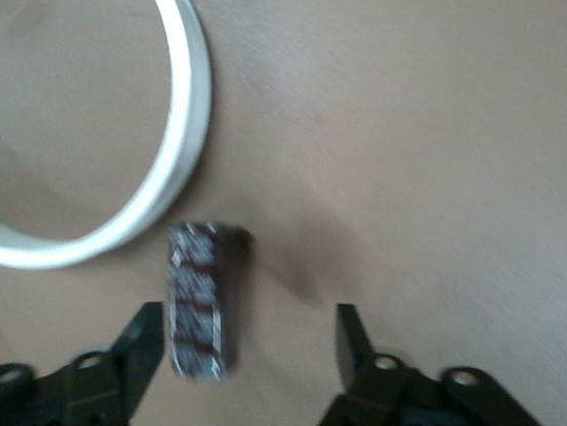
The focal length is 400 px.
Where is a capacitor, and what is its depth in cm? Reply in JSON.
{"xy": [198, 312], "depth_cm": 16.4}
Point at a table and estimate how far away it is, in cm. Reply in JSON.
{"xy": [415, 86], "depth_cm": 16.8}
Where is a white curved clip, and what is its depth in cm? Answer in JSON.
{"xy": [163, 178], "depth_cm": 17.1}
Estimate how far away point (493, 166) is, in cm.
16.4
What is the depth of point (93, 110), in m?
0.20
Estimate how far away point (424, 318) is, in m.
0.17
